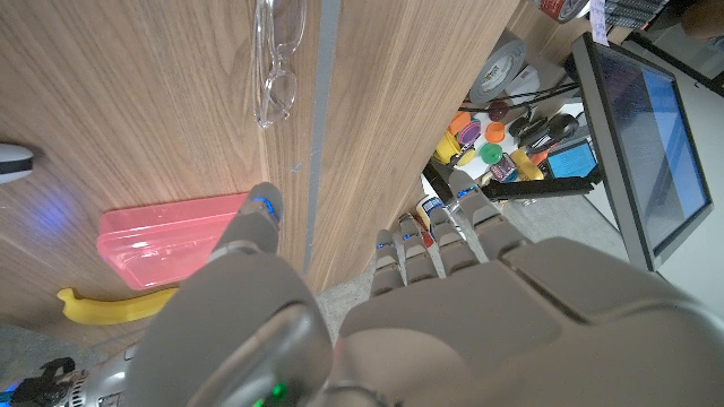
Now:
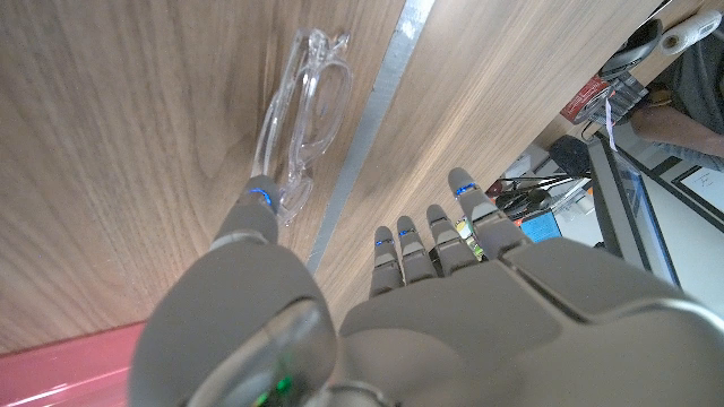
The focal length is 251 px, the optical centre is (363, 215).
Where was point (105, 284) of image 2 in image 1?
[180, 158]
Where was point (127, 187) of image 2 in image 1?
[184, 79]
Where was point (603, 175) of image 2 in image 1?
[584, 70]
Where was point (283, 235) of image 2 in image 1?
[286, 130]
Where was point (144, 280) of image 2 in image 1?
[201, 159]
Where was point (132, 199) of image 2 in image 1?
[188, 89]
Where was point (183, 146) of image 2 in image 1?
[210, 49]
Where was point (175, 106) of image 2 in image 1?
[202, 20]
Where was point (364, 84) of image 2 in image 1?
out of view
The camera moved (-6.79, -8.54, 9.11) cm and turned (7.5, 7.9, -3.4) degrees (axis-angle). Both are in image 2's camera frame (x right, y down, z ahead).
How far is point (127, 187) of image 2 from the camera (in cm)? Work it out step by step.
Same point in image 1: (184, 79)
Lens distortion: small, but non-square pixels can throw off triangulation
Estimated depth ≈ 13.8 cm
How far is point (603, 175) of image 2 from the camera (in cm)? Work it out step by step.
Same point in image 1: (584, 70)
Lens distortion: small, but non-square pixels can throw off triangulation
Estimated depth ≈ 40.5 cm
